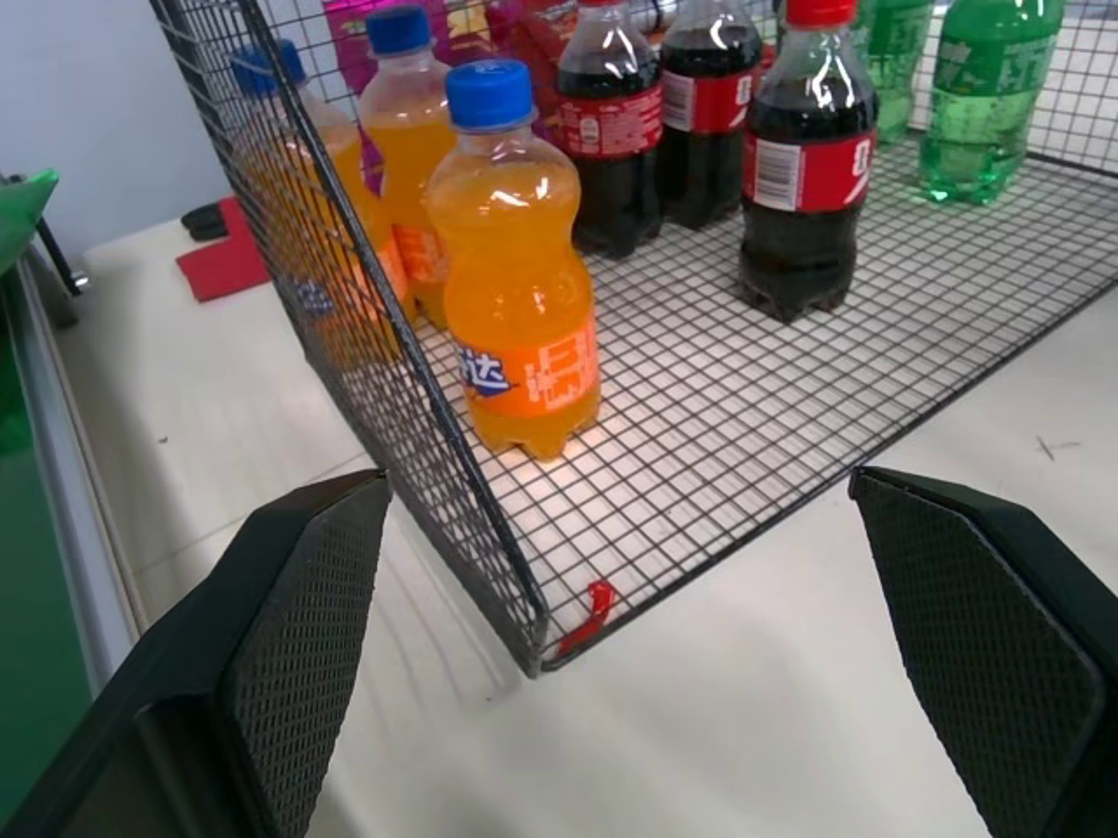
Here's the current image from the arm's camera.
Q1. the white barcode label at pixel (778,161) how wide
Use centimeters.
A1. Looks like 2.0 centimeters.

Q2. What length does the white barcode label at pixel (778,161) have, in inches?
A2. Looks like 1.1 inches.

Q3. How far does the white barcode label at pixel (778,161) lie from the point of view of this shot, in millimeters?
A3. The white barcode label at pixel (778,161) sits about 312 millimeters away.

